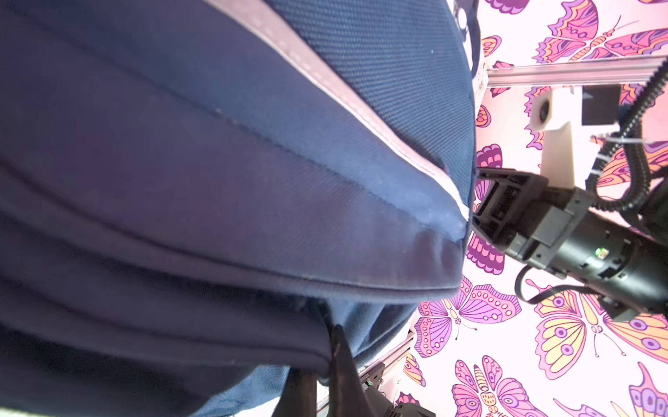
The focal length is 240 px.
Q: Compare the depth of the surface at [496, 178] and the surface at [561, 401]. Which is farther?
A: The surface at [561, 401].
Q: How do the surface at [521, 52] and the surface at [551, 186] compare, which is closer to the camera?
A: The surface at [551, 186].
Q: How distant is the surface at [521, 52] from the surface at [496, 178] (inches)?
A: 23.1 inches.
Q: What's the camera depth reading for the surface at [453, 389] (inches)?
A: 26.3 inches.
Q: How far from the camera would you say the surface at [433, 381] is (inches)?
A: 27.4 inches.
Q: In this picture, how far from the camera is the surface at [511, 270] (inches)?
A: 24.7 inches.
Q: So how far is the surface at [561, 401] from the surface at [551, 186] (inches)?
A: 24.3 inches.
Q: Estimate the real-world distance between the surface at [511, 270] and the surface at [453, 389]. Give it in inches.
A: 13.2 inches.
